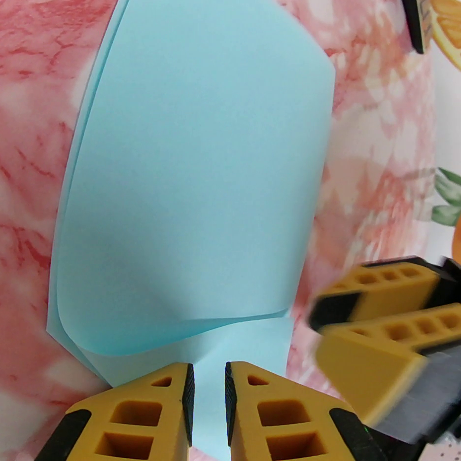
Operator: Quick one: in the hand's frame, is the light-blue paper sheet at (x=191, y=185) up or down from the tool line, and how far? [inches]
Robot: up 2
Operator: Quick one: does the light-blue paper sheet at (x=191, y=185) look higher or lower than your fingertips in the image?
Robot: higher
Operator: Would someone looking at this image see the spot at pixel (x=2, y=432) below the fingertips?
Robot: yes
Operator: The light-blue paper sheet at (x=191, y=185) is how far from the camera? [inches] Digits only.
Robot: 3
